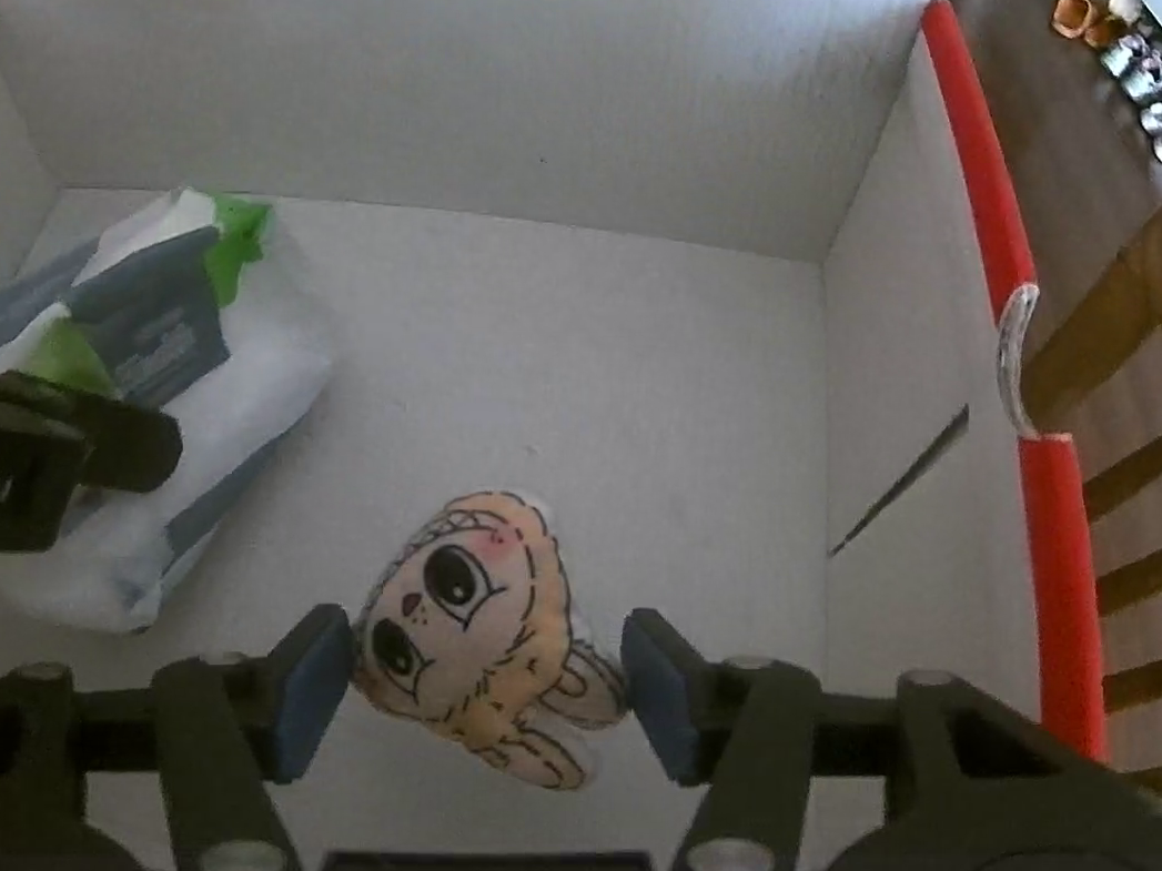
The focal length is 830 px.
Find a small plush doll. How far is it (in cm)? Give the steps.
Location: (474, 628)
Edge pixels: (452, 741), (555, 538)
Size in the image = √((555 − 452)² + (741 − 538)²) = 228 px
Real size ≈ 3.8 cm
Depth = focal length × real size ÷ size in the image = 830 × 3.8 ÷ 228 = 13.8 cm
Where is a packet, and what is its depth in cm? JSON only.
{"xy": [206, 385], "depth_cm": 18.6}
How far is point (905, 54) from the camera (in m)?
0.177
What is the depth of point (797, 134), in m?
0.210
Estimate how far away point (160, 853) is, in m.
0.164
